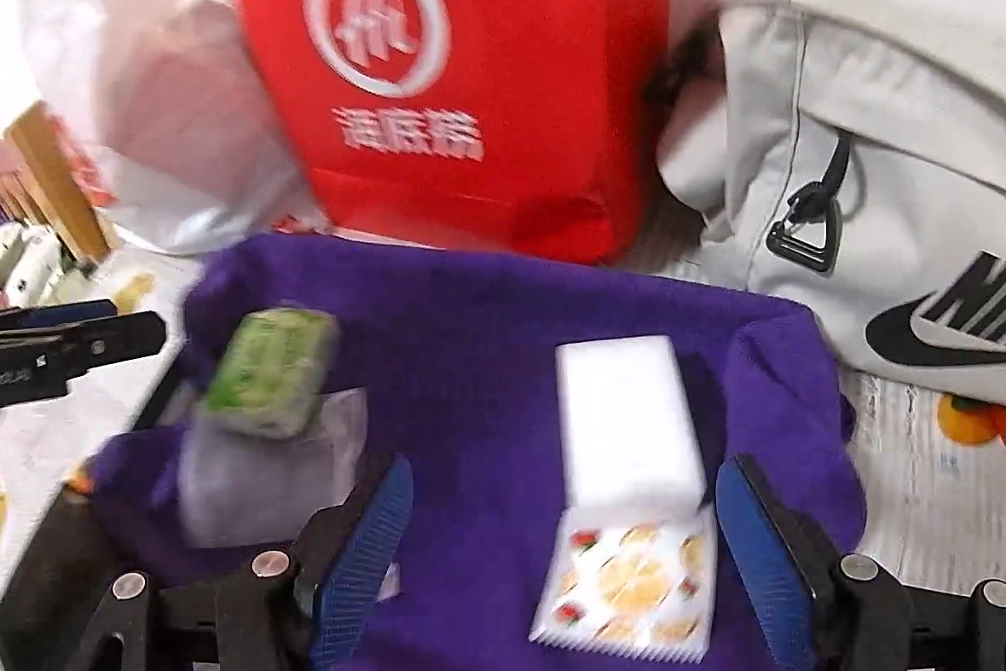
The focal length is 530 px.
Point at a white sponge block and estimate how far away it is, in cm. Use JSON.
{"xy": [625, 425], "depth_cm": 20.3}
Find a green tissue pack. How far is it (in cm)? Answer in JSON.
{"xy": [268, 369], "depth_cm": 24.0}
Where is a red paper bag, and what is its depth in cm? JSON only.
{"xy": [451, 27], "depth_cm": 20.3}
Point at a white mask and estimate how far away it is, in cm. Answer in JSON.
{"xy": [255, 475], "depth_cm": 22.2}
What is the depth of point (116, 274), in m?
0.360
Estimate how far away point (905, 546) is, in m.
0.190
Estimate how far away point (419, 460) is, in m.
0.233
